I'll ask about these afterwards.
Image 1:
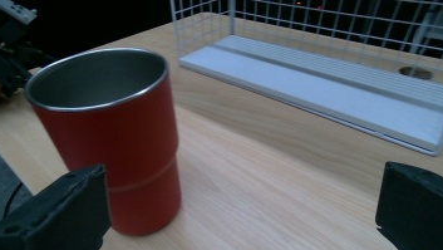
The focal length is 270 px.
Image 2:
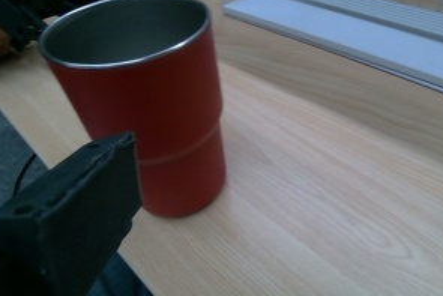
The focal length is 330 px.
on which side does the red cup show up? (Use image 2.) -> Left.
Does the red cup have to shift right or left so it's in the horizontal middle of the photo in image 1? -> Right.
